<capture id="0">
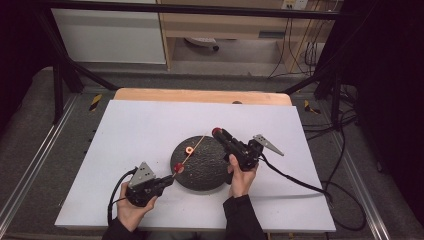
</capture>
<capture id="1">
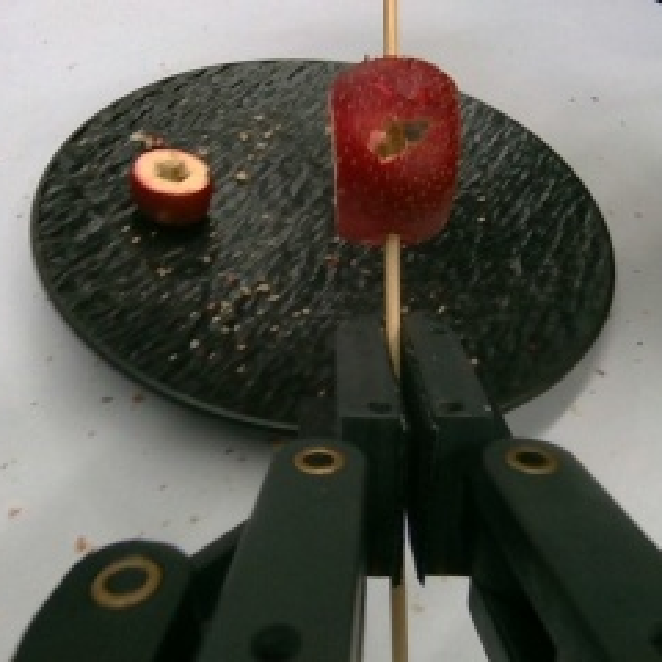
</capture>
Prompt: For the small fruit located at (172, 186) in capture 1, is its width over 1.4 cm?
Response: Yes

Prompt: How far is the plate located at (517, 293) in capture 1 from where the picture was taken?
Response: 21.0 cm

